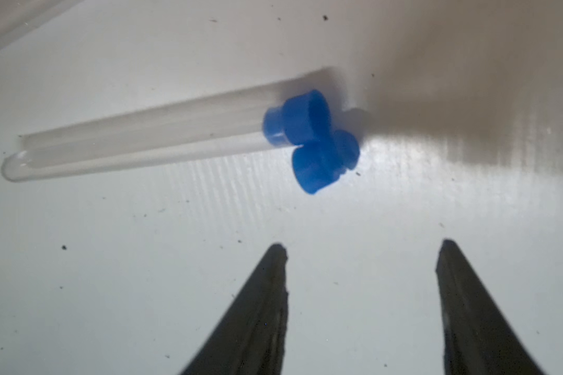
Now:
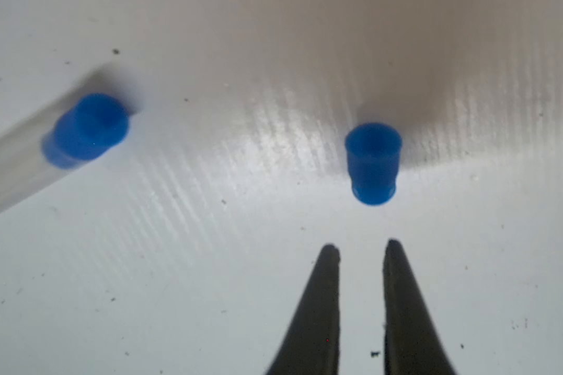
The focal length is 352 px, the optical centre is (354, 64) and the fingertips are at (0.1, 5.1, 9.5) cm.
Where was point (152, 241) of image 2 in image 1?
[294, 199]
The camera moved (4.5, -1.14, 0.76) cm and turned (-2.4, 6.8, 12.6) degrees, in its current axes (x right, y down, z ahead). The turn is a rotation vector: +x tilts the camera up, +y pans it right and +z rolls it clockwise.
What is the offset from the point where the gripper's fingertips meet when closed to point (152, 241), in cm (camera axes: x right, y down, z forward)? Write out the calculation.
Same point in image 1: (294, 199)
Lens distortion: small
With the camera's turn undone = (294, 199) rotated by (2.4, -6.8, -12.6) degrees = (282, 200)
Shift in x = 282 − 152 = 130 px
Pixels from centre = 282 − 354 = -72 px
Depth = (focal length × move right − pixels from centre × move ahead) / shift = (352 × 4.5 − (-72) × 0.76) / 130 = (1584 − (-54.72)) / 130 = 1638.72 / 130 = 12.6 cm
Right of the camera ≈ -7.3 cm
Down from the camera ≈ 5.9 cm
From the fingertips = (right, down, depth) − fingertips = (-7.3, 5.9, 12.6) − (0.1, 5.1, 9.5) = (-7.4, 0.8, 3.1) cm
Would the fingertips close on that exact spot? no
